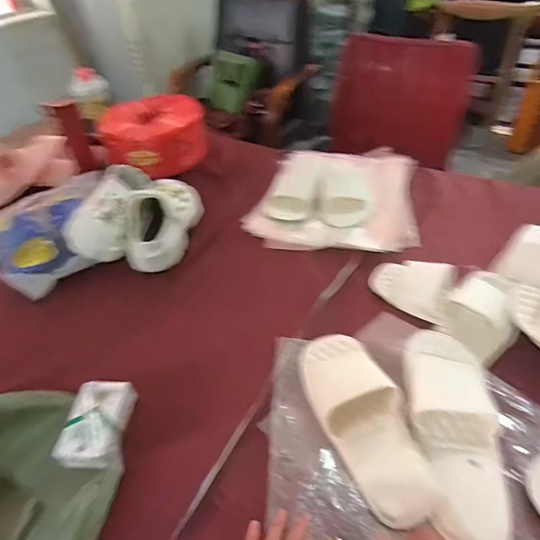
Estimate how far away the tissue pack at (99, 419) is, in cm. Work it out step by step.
Opposite edges: (116, 381), (78, 468)
Physical span: about 12.9 cm
Span in the image = sqrt((116 - 78)^2 + (468 - 381)^2) = 95 px
Focal length: about 410 px
Distance = focal length * physical span / span in the image = 410 * 12.9 / 95 = 55.7 cm
